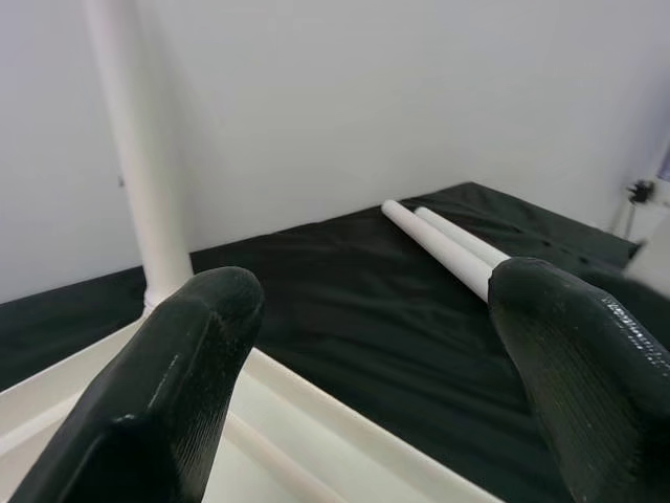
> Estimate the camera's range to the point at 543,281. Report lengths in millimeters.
82
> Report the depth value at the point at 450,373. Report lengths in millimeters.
358
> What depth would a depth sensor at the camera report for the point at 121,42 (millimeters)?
288
